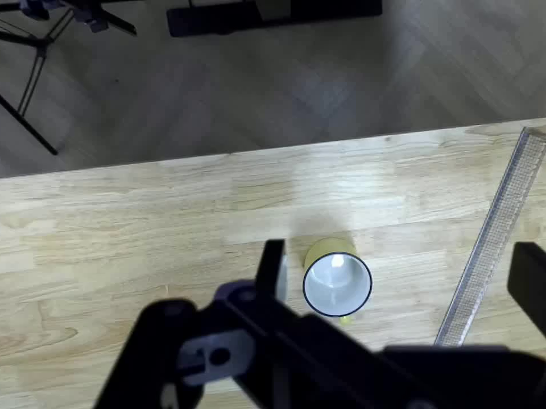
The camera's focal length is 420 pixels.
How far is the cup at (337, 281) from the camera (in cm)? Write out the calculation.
True span ≈ 11.3 cm
Opposite edges: (337, 238), (337, 316)
Span in pixels = 316 - 238 = 78 px
Distance from the camera = focal length · true span / span in pixels = 420 · 11.3 / 78 = 60.8 cm
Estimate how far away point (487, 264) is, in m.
0.672
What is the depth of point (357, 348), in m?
0.088
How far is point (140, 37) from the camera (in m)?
1.179
